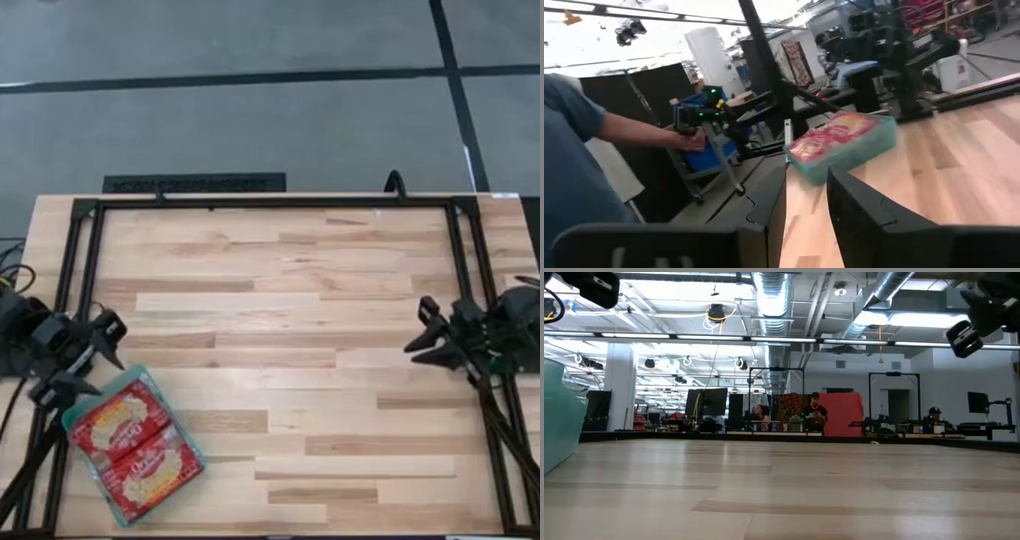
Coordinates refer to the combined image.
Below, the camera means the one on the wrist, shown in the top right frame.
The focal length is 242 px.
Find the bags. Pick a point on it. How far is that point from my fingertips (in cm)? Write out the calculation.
Where the fingertips would meet: pixel (808, 176), depth ≈ 10.9 cm
Bags: pixel (835, 131), depth ≈ 62.1 cm
Ahead = object depth - fingertip depth = 62.1 - 10.9 = 51.2 cm
Right of the fingertips ≈ 12.0 cm
Down from the fingertips ≈ -2.8 cm
Straight-line distance = √(ahead² + right² + down²) = √(51.2² + 12.0² + (-2.8)²) = 52.7 cm
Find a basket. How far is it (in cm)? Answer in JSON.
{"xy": [860, 155], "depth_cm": 56.5}
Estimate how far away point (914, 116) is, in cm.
68.6
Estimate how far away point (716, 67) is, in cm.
432.6
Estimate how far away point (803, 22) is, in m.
5.338
